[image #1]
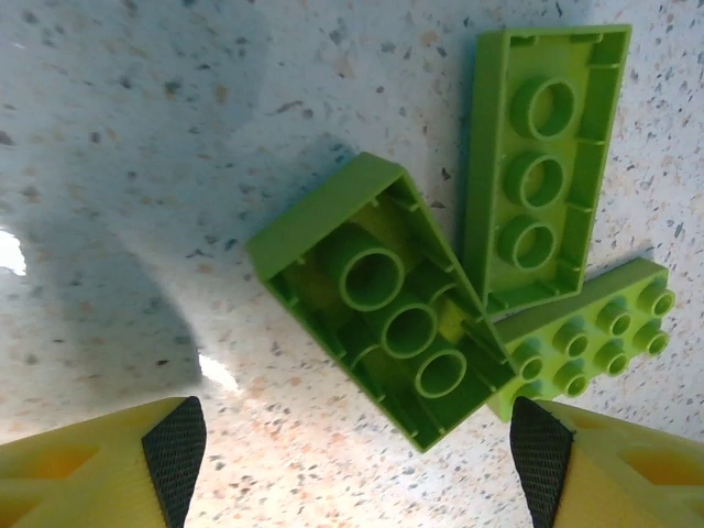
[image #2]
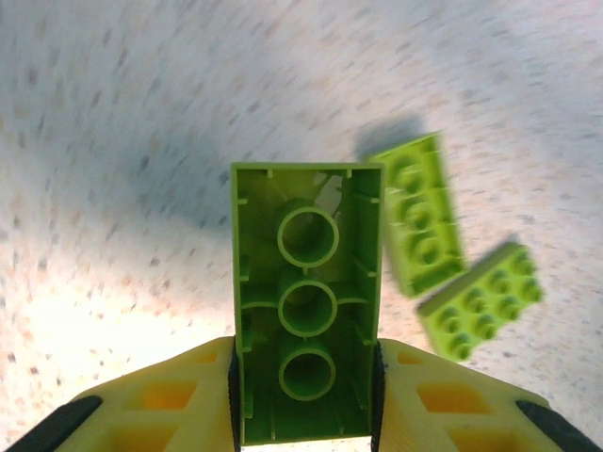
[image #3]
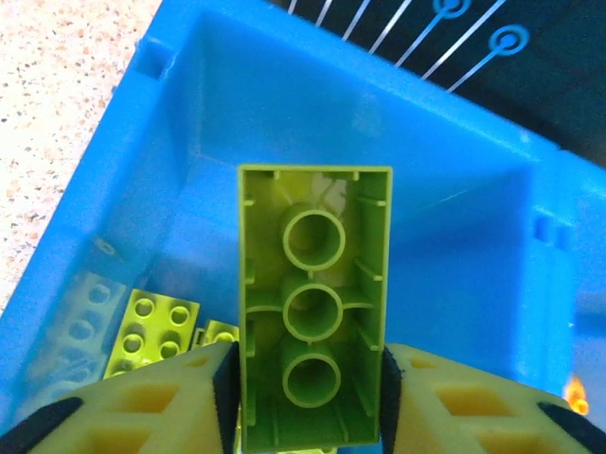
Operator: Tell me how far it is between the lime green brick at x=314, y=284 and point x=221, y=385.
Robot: Approximately 2.9 centimetres.
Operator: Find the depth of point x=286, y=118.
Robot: Approximately 15.6 centimetres.
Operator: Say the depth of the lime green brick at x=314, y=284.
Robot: Approximately 8.4 centimetres.
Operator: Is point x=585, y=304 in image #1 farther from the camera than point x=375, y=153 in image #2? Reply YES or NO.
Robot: NO.
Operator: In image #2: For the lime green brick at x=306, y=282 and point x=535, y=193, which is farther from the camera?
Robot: Point x=535, y=193.
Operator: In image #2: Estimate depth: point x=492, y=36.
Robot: Approximately 16.5 centimetres.
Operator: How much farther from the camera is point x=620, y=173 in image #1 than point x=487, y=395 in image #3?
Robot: 5.5 centimetres.
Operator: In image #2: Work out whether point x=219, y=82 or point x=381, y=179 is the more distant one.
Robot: Point x=219, y=82.
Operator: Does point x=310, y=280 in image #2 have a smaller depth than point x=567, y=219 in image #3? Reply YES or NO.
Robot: YES.
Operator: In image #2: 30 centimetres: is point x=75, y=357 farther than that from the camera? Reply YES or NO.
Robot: NO.
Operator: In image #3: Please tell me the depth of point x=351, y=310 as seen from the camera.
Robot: Approximately 9.5 centimetres.
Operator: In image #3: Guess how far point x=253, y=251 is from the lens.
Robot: Approximately 9.1 centimetres.
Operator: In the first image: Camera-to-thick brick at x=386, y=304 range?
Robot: Approximately 8.4 centimetres.
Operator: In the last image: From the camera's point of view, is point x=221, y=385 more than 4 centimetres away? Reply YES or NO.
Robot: YES.
